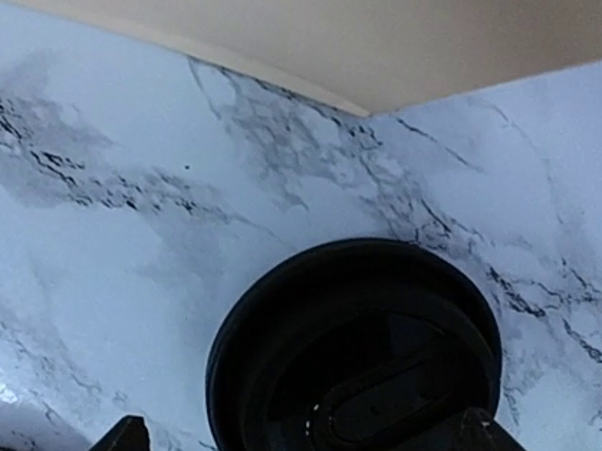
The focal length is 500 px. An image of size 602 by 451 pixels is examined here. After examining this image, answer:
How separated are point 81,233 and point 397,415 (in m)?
0.10

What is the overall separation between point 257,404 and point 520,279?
9.1 cm

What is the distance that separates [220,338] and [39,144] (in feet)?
0.24

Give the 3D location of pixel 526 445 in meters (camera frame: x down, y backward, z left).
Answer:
(0.084, -0.162, -0.084)

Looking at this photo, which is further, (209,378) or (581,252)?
(581,252)

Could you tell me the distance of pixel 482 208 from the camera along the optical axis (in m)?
0.14

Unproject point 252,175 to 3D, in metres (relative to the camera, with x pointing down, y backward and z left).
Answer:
(-0.013, -0.131, 0.013)

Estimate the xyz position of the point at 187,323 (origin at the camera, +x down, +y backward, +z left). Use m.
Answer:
(0.027, -0.133, 0.031)

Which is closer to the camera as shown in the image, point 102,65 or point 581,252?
point 102,65

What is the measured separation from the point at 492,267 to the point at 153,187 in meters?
0.10

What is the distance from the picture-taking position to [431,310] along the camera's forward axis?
133mm

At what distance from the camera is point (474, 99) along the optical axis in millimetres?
140

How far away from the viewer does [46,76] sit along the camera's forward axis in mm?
117

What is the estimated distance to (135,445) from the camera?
0.09 metres

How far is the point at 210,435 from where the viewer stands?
0.14m

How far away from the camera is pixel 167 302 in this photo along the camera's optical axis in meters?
0.13

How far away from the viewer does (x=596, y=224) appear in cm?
15.4

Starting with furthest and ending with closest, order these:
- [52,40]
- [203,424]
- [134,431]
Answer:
[203,424]
[52,40]
[134,431]

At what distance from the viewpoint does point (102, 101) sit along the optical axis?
12.1cm

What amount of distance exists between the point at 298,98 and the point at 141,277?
64 mm

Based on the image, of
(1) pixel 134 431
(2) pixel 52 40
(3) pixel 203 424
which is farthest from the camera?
(3) pixel 203 424

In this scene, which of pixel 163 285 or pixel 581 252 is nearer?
pixel 163 285

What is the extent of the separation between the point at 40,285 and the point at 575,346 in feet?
0.58
